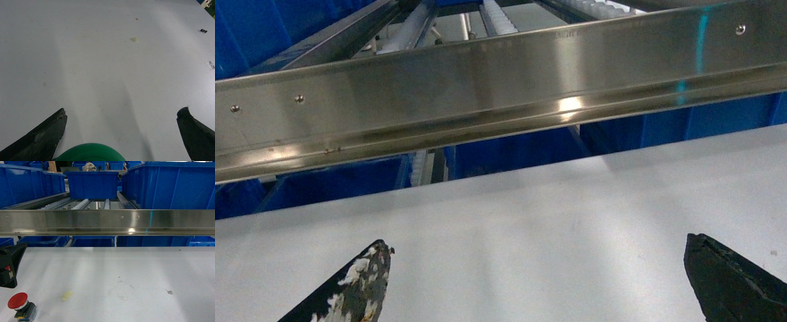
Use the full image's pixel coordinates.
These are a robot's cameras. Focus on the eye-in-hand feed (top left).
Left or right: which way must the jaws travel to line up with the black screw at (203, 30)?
right
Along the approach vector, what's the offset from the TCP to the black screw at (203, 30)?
246 millimetres
